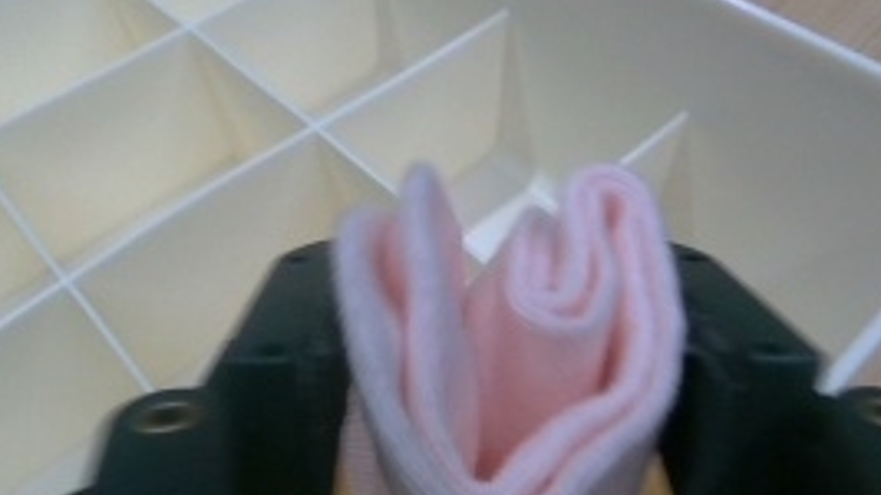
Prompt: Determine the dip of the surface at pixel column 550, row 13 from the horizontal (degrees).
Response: 87

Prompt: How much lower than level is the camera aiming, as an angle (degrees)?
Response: 50

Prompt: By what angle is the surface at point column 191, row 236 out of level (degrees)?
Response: 81

